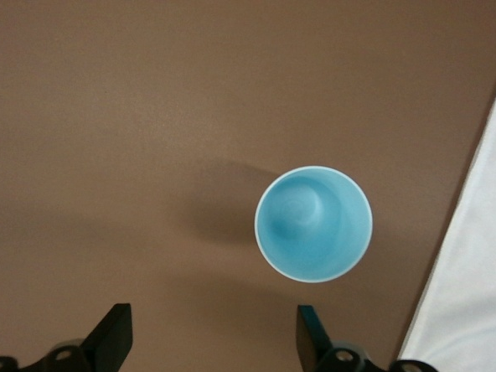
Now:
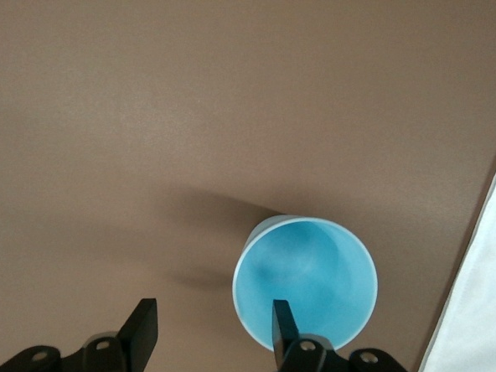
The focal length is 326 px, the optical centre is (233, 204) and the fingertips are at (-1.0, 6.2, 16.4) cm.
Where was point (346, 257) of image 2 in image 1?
[347, 209]
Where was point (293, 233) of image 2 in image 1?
[301, 188]
